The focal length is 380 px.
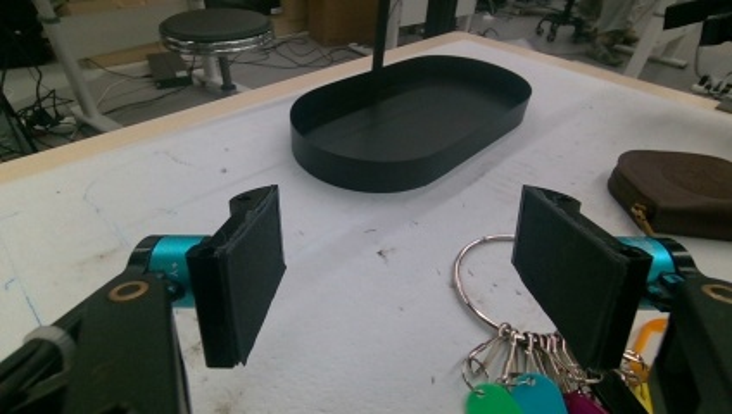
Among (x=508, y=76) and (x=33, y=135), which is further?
(x=33, y=135)

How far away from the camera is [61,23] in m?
1.290

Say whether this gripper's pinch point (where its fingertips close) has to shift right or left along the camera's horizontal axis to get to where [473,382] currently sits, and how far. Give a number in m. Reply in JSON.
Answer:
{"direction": "right", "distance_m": 0.044}

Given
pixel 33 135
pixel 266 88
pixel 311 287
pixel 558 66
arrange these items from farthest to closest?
pixel 33 135 > pixel 558 66 > pixel 266 88 > pixel 311 287

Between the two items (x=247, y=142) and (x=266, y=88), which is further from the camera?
(x=266, y=88)

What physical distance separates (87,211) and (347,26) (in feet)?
8.402

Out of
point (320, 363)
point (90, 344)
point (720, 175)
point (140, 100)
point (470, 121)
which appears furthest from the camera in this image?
point (140, 100)

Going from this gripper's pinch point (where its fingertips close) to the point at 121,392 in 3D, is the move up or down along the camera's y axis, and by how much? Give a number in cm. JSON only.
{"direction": "down", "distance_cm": 1.6}

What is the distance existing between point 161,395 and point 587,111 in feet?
1.687

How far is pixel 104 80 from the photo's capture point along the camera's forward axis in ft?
6.213

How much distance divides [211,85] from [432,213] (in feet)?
6.129

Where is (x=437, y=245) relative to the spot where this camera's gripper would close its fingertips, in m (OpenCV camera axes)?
(0.039, 0.019, 0.143)

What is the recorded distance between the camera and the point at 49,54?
1902 mm

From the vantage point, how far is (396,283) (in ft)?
0.752

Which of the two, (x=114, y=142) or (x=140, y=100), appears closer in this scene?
(x=114, y=142)

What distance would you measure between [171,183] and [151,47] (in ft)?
7.349

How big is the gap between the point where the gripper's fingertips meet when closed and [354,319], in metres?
0.110

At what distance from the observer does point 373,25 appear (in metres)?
2.585

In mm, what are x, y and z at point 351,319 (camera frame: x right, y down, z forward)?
(-8, 63, 207)

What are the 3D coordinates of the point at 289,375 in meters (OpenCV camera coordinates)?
(-0.038, 0.082, 0.182)

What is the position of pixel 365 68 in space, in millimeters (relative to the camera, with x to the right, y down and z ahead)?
(-2, -199, 537)

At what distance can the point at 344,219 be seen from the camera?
0.892 feet

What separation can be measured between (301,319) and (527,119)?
343 mm

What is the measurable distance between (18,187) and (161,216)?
0.120m

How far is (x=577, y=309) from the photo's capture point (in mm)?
83

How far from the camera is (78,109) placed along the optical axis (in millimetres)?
1532

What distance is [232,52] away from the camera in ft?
3.329
